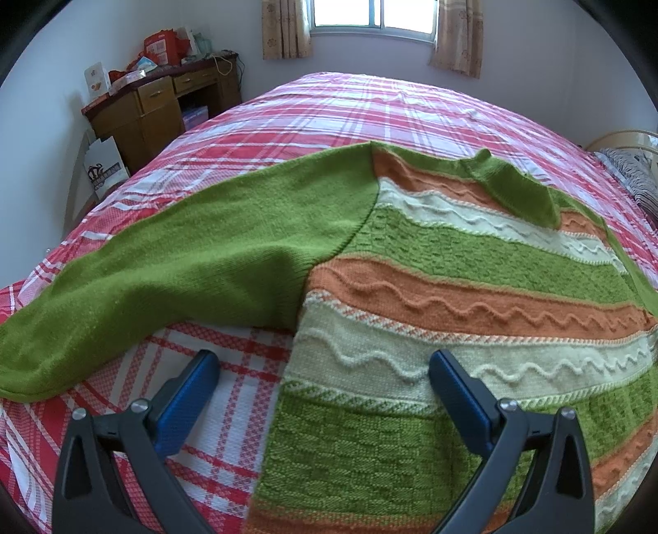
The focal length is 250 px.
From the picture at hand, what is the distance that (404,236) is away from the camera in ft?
0.492

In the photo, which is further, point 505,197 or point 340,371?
point 505,197

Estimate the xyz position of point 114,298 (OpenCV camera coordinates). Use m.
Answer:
(-0.106, 0.009, 0.096)

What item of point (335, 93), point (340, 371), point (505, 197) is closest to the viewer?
point (340, 371)

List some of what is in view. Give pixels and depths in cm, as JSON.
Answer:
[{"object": "striped sweater", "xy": [473, 288], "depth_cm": 12.7}]

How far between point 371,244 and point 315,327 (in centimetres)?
6.4

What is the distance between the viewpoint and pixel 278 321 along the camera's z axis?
11.7 centimetres

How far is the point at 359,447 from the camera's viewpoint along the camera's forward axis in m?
0.081

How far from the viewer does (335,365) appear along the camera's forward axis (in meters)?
0.096

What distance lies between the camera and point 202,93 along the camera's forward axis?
1355 mm

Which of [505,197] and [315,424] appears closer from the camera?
[315,424]

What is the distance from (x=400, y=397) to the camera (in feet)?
0.300

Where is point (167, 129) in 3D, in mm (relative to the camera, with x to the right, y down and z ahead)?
(-892, -876, 1063)

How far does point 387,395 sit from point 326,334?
0.036m

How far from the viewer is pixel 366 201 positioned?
0.172 m

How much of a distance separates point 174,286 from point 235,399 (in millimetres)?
58

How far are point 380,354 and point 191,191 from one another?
0.661 ft

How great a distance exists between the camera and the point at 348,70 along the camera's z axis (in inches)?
55.76
